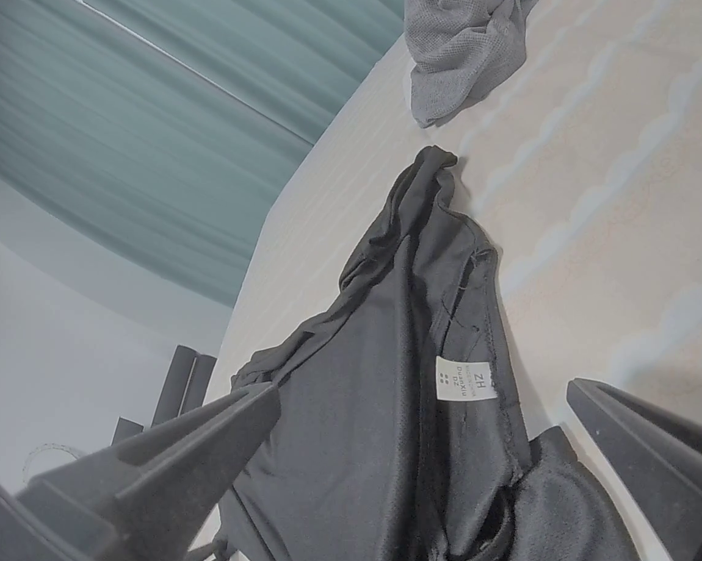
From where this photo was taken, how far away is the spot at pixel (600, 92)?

approximately 5.5in

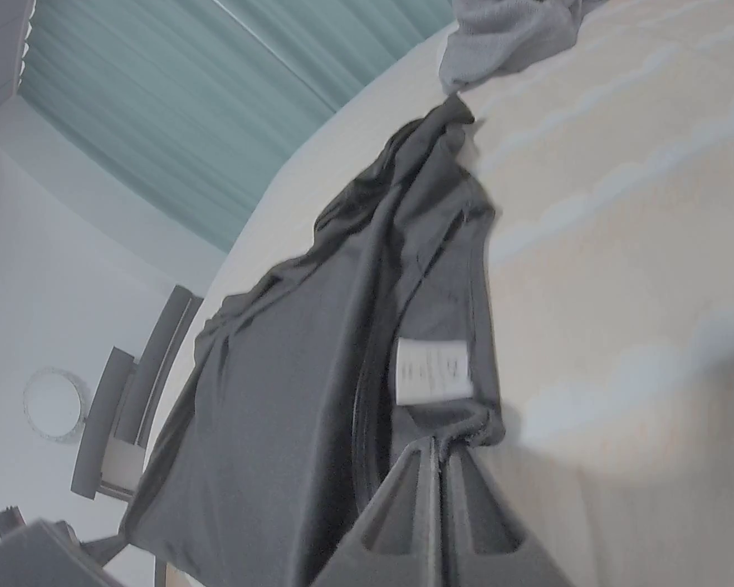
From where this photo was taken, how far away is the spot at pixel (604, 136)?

approximately 4.0in

